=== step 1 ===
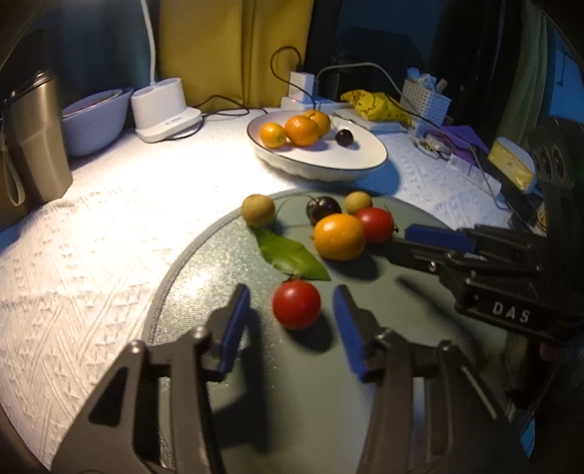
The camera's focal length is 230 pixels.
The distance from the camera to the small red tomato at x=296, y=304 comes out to 10.9 cm.
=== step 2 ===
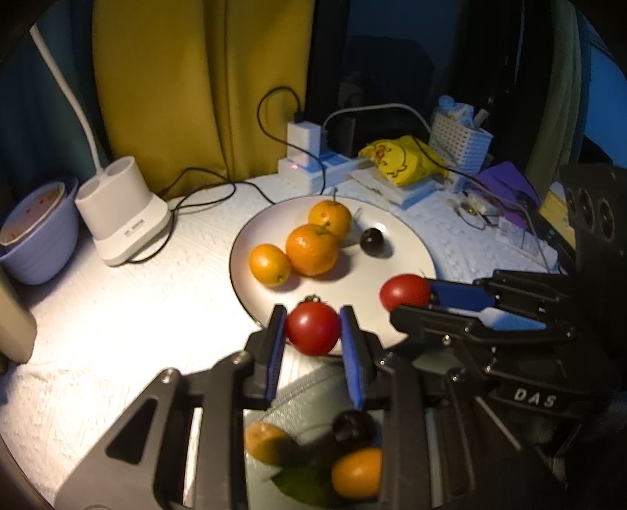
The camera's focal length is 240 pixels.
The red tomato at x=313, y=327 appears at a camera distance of 10.3 cm.
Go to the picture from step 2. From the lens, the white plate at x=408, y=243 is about 22.8 cm away.
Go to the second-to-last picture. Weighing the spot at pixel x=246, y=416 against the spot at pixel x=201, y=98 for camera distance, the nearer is the spot at pixel x=246, y=416.
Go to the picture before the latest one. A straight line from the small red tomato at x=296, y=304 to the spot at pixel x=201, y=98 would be 40.5 cm long.
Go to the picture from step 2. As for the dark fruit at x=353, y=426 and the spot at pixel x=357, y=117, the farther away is the spot at pixel x=357, y=117.
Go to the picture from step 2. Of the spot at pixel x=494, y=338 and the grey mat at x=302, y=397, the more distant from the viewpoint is the grey mat at x=302, y=397.
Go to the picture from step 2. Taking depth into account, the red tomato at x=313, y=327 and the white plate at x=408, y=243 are 16.4 cm apart.
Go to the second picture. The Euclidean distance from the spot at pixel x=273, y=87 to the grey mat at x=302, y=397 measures 32.4 cm.
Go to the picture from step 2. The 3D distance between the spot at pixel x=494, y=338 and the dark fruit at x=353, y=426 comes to 8.6 cm.
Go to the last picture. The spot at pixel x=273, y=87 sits 24.6 cm from the camera.
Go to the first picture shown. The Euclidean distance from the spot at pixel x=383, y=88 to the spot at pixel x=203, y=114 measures 41.6 cm.
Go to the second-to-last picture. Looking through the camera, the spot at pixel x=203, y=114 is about 35.0 cm away.
